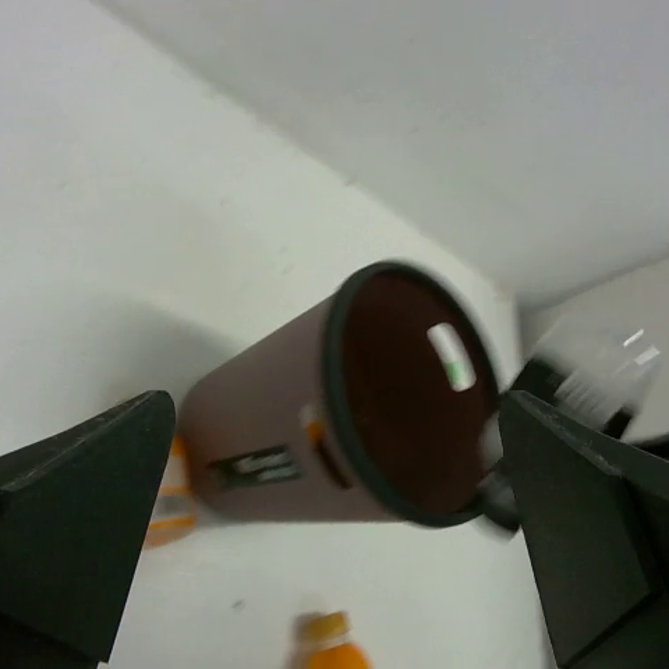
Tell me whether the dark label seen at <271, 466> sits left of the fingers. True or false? True
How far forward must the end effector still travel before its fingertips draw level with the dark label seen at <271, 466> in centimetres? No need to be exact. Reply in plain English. About 9 centimeters along the axis.
